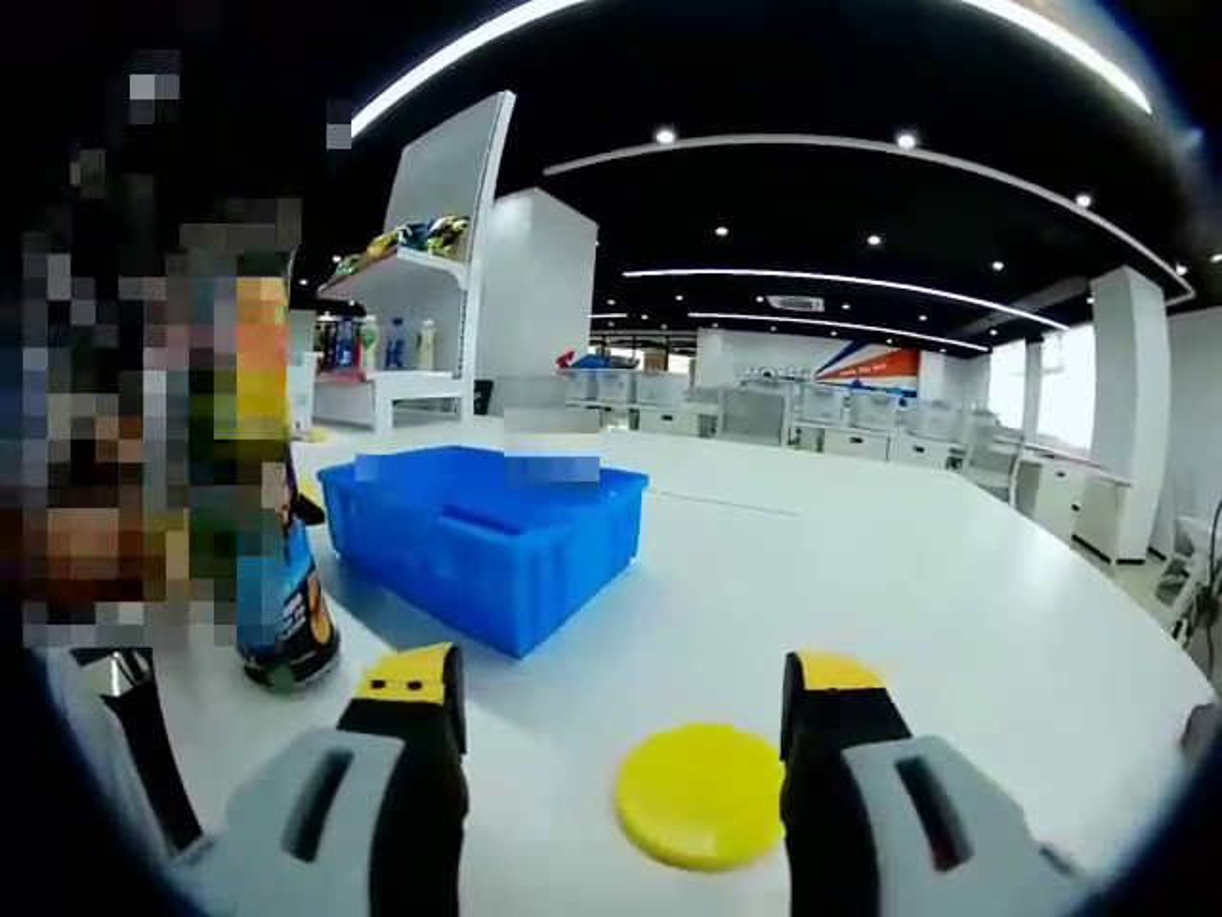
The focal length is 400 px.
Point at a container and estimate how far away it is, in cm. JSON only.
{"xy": [663, 390], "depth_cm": 263.0}
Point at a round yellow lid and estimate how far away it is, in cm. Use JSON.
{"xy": [697, 788], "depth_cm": 11.2}
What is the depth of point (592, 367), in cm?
274.9
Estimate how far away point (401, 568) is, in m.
0.221
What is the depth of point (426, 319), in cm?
119.9
